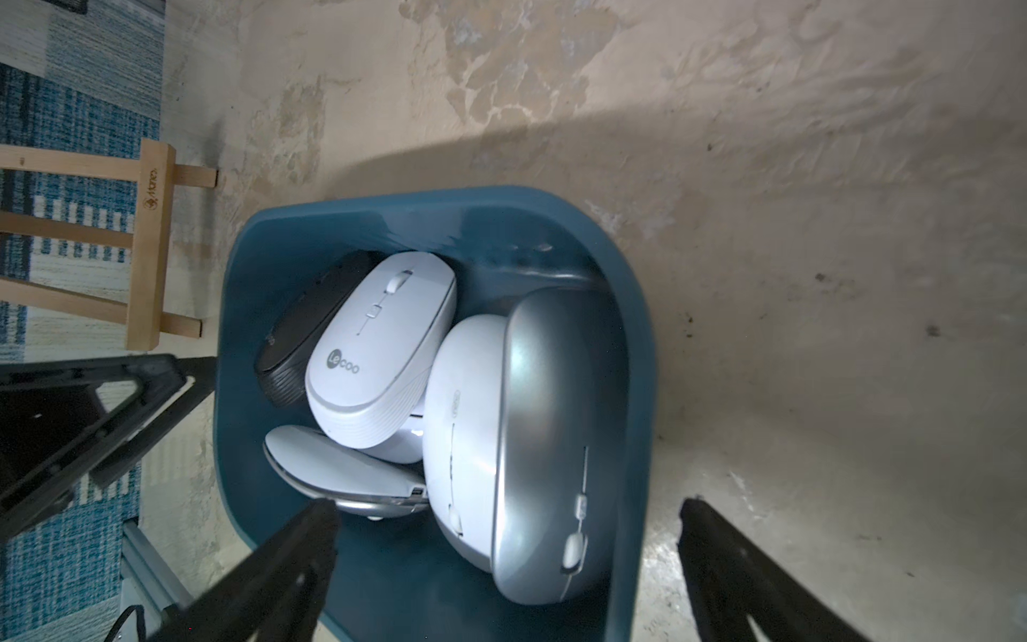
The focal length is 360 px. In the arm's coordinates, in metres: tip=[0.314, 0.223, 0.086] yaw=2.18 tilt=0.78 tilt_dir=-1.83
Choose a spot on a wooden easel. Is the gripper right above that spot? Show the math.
Wooden easel: at (144, 317)
Spot straight below the gripper: (601, 459)
Offset right in the picture: about -0.441 m
Offset up in the picture: about 0.074 m
Picture right, in the arm's axes = (cos(yaw), sin(yaw)) = (cos(2.18), sin(2.18)) = (-0.572, 0.820)
Picture up, in the arm's axes = (-sin(yaw), cos(yaw)) = (-0.820, -0.572)
Move = offset right * picture right + offset up * picture up = -0.441 * (-0.572, 0.820) + 0.074 * (-0.820, -0.572) = (0.192, -0.404) m
New position = tip + move = (0.314, 0.223) + (0.192, -0.404) = (0.506, -0.181) m
Distance to move = sqrt(0.192^2 + (-0.404)^2) = 0.447 m
Lined up (within 0.02 m)? 0.447 >= 0.02, so no
